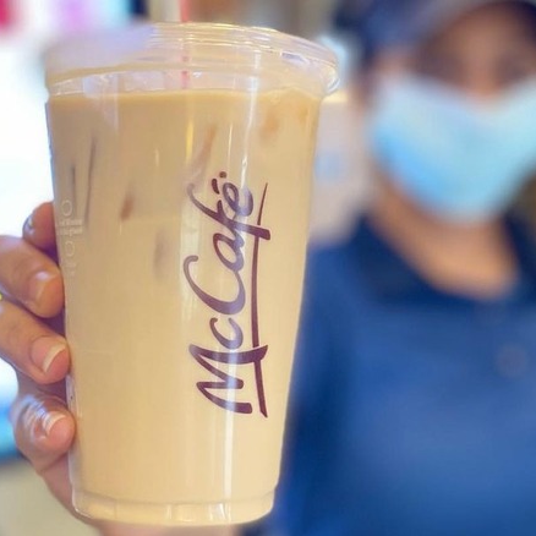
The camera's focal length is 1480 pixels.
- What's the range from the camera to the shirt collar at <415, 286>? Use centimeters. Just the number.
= 101.5
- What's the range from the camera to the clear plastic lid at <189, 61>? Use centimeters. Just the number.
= 50.9
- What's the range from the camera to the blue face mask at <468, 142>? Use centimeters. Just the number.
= 102.1
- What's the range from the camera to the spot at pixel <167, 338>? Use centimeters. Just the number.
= 51.2
